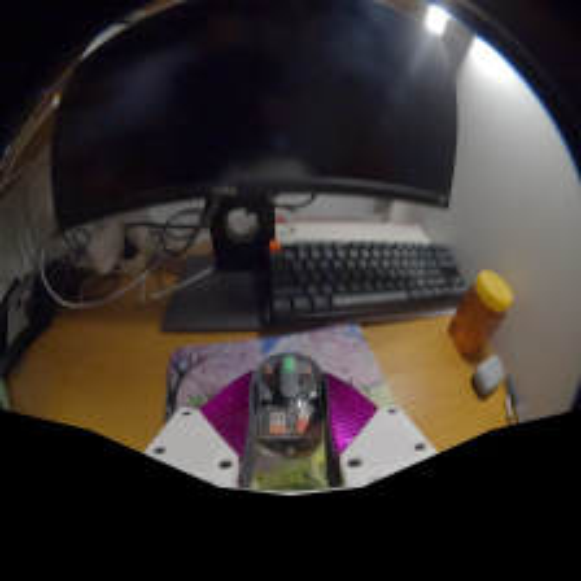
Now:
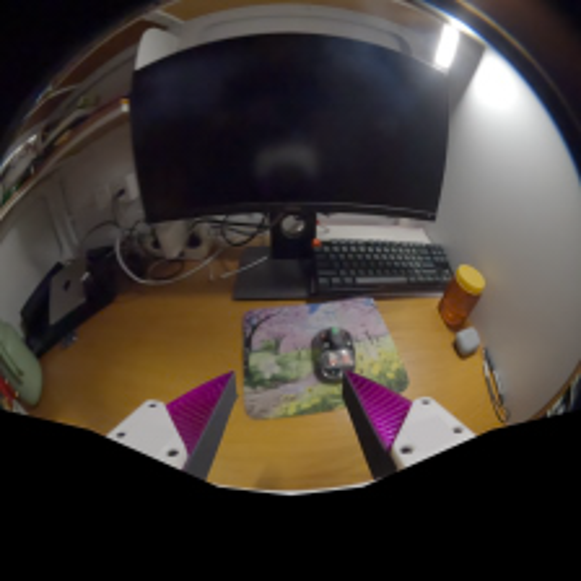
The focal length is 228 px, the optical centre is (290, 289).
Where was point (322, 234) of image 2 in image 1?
[285, 235]
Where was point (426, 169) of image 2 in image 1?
[433, 132]
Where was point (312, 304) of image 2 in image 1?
[267, 339]
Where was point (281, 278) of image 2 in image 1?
[225, 299]
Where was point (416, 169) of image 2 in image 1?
[419, 130]
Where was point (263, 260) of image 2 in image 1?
[205, 274]
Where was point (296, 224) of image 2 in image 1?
[247, 221]
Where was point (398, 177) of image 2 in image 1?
[394, 138]
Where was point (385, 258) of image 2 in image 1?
[375, 265]
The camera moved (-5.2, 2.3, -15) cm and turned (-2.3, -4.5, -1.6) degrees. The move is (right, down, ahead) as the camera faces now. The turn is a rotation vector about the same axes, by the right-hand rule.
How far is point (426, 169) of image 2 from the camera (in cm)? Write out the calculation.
Same point in image 1: (433, 132)
Lens distortion: too large to triangulate
Depth ≈ 30.1 cm
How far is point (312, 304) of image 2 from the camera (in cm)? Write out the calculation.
Same point in image 1: (267, 339)
Lens distortion: small
Without the rotation = (267, 339) rotated by (2.3, 4.5, 1.6) degrees = (284, 329)
Disparity in x = 284 − 312 = -28 px
Pixels from centre = 284 − 290 = -6 px
Depth = (focal length × move right − pixels from centre × move ahead) ÷ disparity = (228 × (-5.2) − (-6) × (-15)) ÷ (-28) = (-1185.6 − 90) ÷ (-28) = -1275.6 ÷ (-28) = 45.6 cm
